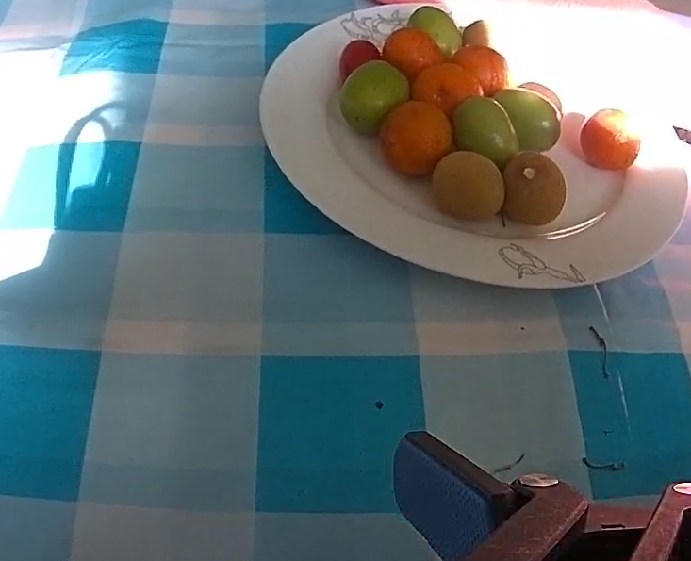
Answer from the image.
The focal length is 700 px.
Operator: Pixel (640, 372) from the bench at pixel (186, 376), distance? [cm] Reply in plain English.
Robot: In the real scene, pixel (640, 372) and the bench at pixel (186, 376) are separated by 17.2 centimetres, point to point.
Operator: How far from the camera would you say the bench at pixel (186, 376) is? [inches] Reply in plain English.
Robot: Relative to the camera, the bench at pixel (186, 376) sits at a depth of 9.3 inches.
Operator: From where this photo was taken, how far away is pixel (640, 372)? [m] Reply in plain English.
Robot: Pixel (640, 372) lies at roughly 0.256 metres from the camera.
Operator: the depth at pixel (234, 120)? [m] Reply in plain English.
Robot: Pixel (234, 120) appears at a camera distance of 0.327 metres.
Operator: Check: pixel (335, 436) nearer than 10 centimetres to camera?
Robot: No.
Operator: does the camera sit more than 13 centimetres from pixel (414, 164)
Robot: Yes.
